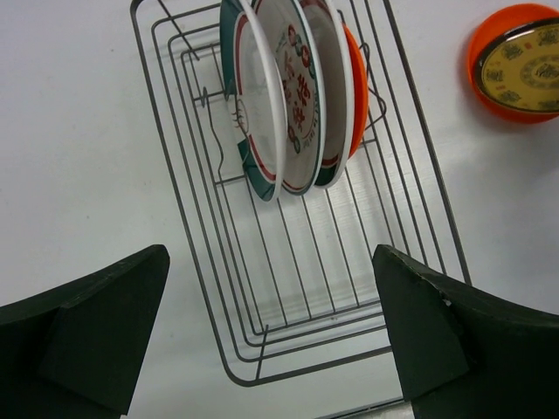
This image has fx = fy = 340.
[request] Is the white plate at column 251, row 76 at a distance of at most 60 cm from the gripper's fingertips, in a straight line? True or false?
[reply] True.
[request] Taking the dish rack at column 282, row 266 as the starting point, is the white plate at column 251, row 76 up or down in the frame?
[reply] Up.
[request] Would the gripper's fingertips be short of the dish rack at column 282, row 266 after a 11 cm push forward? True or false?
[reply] True.
